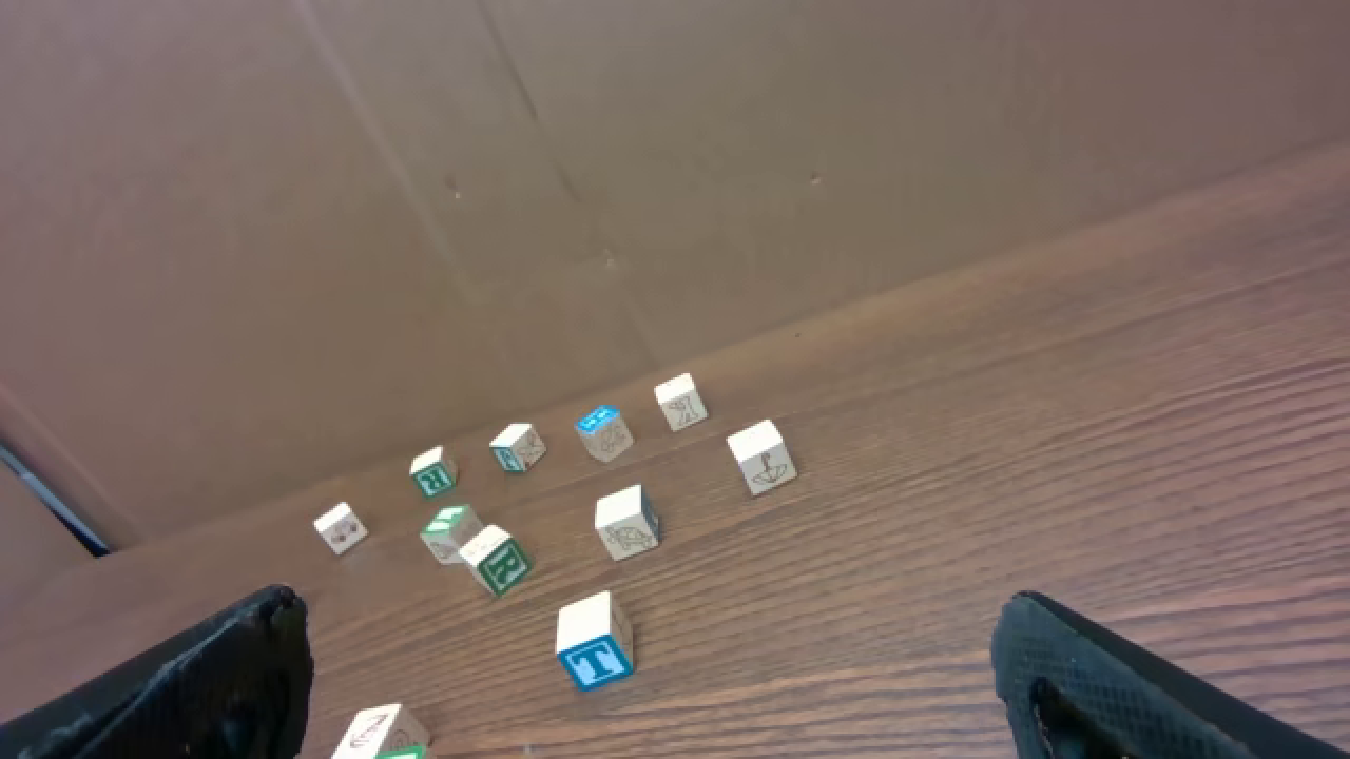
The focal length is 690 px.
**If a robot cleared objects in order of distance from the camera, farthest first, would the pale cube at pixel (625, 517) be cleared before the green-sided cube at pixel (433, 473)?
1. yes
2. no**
2

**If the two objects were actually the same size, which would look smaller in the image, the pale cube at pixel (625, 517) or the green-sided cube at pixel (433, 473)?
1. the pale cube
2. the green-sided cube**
2

